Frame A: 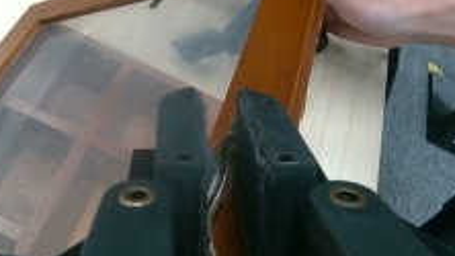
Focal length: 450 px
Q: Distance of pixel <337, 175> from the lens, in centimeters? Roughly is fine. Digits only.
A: 38
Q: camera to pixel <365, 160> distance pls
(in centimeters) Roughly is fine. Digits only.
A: 40
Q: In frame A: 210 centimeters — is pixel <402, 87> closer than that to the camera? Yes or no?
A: Yes.
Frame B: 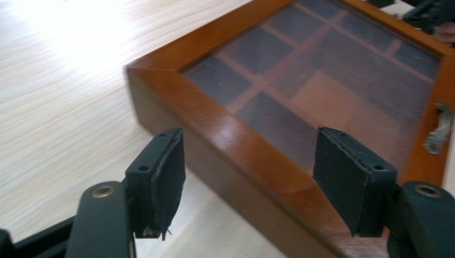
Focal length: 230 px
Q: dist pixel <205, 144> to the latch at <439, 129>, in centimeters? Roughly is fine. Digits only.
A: 17
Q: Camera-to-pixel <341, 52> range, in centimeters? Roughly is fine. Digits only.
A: 22
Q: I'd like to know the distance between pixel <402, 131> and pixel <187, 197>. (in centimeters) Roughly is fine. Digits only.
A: 17
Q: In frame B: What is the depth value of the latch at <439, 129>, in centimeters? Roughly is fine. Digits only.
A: 16
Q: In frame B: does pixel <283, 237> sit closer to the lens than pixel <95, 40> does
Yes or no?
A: Yes.
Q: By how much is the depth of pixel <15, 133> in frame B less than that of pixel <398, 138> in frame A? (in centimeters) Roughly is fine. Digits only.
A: 134
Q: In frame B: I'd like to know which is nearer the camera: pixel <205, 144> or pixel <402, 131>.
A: pixel <205, 144>
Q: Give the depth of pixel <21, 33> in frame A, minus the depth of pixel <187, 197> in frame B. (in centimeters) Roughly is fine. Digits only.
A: 11
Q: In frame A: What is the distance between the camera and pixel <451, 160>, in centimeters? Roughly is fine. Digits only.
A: 155
